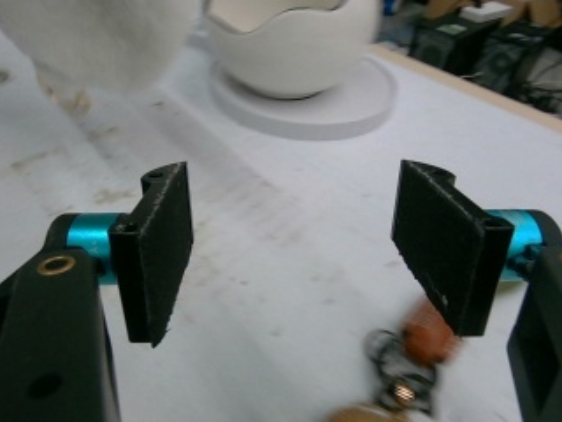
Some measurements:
Along the viewing direction, how far away is the spot at (559, 312)?
A. 6.5 centimeters
B. 9.7 centimeters

A.

Could you tell me how far apart the spot at (171, 118) and the spot at (178, 303) really are?
A. 17.2 centimeters
B. 9.0 centimeters
C. 33.0 centimeters
D. 4.7 centimeters

A.

Depth-wise, which is further back, the spot at (359, 398) or the spot at (466, 27)?
A. the spot at (359, 398)
B. the spot at (466, 27)

B.

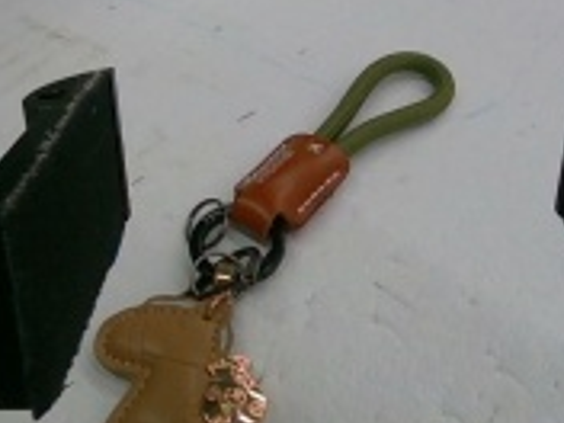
Along the viewing direction, how far away is the spot at (392, 411)?
A. 17.3 centimeters
B. 12.1 centimeters

A.

Could you tell me how far apart the spot at (43, 33) and the spot at (373, 193) really are?
A. 33.5 centimeters
B. 15.5 centimeters
C. 72.5 centimeters
D. 156.8 centimeters

B.

Depth-wise, which is further back, the spot at (161, 382) or the spot at (517, 257)?
A. the spot at (517, 257)
B. the spot at (161, 382)

A.

